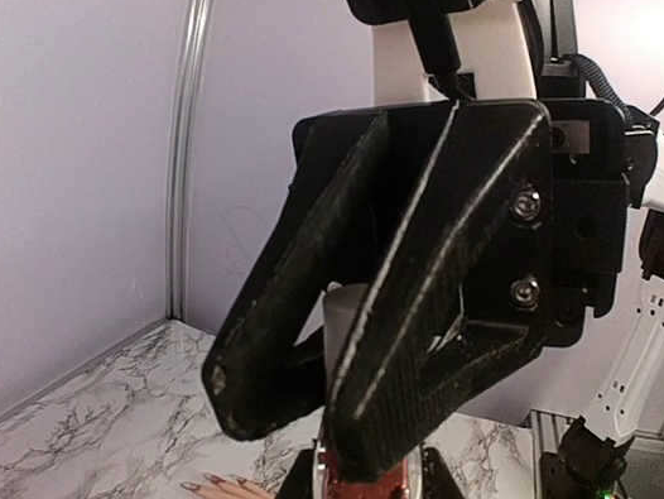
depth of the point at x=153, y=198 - 74.5 cm
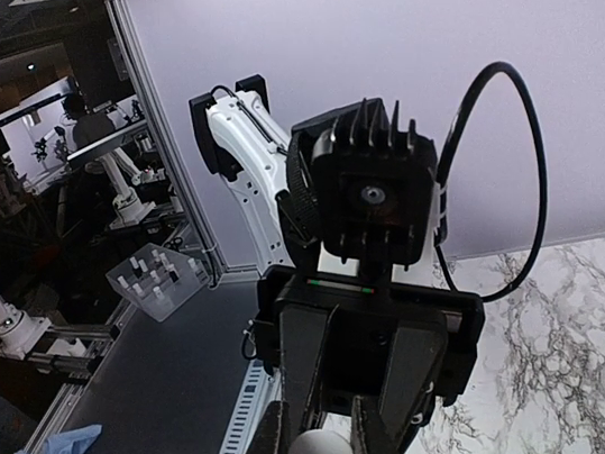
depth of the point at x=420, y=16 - 58.1 cm
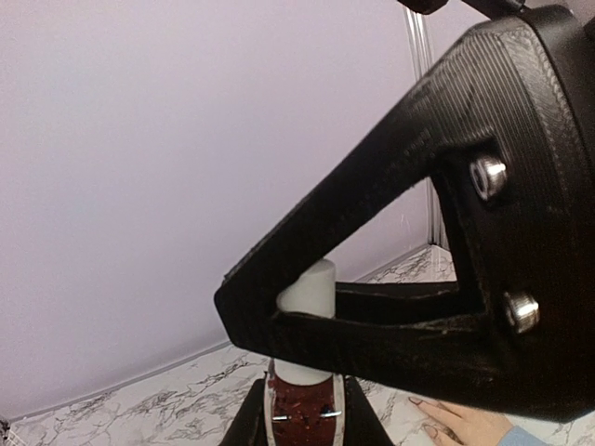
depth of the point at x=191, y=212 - 51.0 cm
